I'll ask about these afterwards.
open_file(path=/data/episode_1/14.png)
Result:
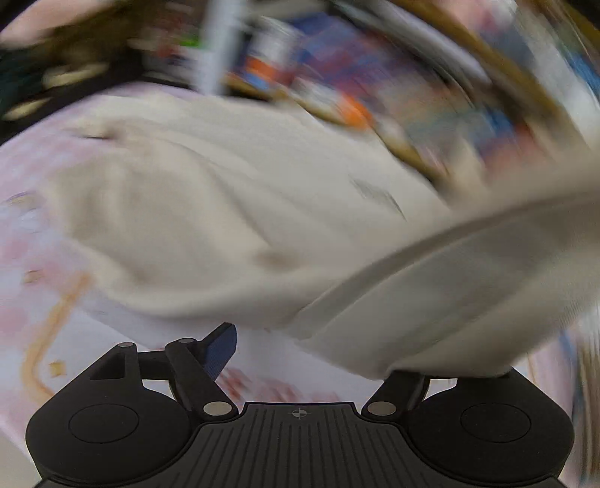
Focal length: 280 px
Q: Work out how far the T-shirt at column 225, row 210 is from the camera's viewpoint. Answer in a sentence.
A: The camera sees the T-shirt at column 225, row 210 at a depth of 10.1 inches.
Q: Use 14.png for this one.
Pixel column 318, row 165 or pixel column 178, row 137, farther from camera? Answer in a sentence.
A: Between pixel column 318, row 165 and pixel column 178, row 137, the one lying at greater depth is pixel column 318, row 165.
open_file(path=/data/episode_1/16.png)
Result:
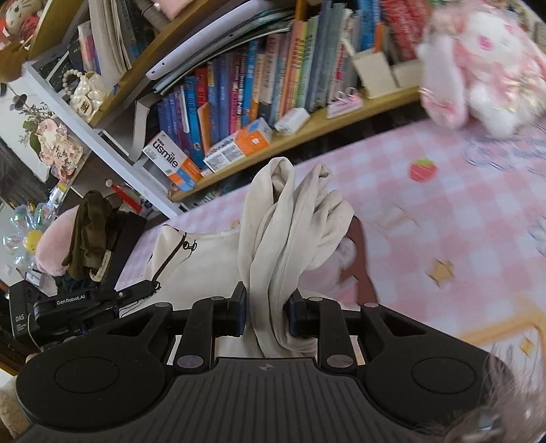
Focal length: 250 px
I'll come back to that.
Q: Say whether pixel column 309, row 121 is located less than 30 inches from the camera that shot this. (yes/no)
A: yes
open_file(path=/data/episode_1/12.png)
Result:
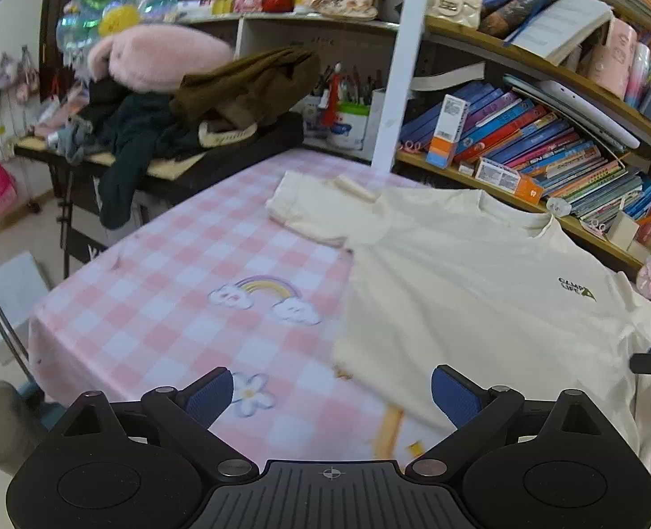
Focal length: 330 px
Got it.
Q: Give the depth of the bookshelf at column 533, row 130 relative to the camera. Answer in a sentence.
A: Along the camera's viewing axis, the bookshelf at column 533, row 130 is 21.9 inches out.
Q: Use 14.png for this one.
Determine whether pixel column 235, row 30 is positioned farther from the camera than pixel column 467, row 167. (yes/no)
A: no
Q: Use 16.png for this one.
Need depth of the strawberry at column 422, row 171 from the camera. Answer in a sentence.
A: From the look of it, the strawberry at column 422, row 171 is 10.4 inches from the camera.
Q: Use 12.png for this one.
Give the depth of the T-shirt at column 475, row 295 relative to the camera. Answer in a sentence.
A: The distance from the camera to the T-shirt at column 475, row 295 is 13.7 inches.
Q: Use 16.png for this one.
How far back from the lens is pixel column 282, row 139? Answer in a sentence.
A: The distance from the camera to pixel column 282, row 139 comes out to 17.7 inches.
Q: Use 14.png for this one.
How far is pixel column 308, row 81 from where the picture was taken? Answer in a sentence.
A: Seen from the camera, pixel column 308, row 81 lies at a depth of 19.9 inches.
